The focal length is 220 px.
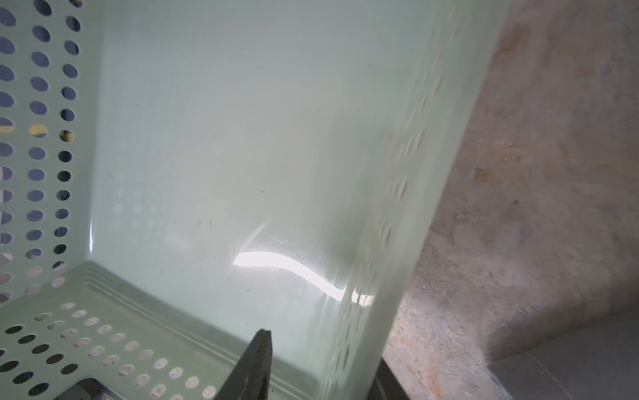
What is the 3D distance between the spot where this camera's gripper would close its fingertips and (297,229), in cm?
6.5

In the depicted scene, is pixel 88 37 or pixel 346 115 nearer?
pixel 346 115

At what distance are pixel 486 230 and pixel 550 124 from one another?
0.060 metres

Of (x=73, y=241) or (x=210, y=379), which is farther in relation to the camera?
(x=73, y=241)

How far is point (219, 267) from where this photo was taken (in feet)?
0.550

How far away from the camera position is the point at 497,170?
125 millimetres

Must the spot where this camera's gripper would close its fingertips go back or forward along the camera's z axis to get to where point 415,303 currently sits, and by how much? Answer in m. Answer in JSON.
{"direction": "forward", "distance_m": 0.047}

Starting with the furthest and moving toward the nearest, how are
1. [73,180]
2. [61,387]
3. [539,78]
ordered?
[73,180]
[61,387]
[539,78]

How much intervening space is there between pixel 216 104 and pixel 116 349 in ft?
0.613

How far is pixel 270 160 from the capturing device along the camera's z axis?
0.146m

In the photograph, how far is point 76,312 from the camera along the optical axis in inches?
7.23

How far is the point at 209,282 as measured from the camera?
0.565 ft

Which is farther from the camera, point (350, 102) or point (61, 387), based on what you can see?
point (61, 387)

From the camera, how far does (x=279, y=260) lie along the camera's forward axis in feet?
0.504

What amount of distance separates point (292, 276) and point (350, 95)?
0.112 meters

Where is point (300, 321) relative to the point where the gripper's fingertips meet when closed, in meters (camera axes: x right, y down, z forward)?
(-0.009, 0.024, 0.063)

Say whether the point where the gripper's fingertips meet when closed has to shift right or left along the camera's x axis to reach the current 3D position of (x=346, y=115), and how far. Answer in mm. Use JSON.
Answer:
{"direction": "right", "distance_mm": 19}

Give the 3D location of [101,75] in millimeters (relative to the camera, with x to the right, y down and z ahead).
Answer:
(-167, -98, 178)

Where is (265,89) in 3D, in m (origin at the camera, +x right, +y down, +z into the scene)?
(-0.030, -0.069, 0.141)

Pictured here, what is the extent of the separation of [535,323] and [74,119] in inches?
13.41

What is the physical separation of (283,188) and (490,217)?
123 mm

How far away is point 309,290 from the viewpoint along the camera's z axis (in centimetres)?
15.3

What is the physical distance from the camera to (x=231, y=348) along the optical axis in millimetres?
172

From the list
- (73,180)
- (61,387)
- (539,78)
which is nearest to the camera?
(539,78)

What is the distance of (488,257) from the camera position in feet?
0.426

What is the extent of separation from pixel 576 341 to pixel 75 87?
36.1 centimetres

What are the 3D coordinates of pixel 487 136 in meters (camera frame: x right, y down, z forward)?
(0.098, -0.037, 0.124)
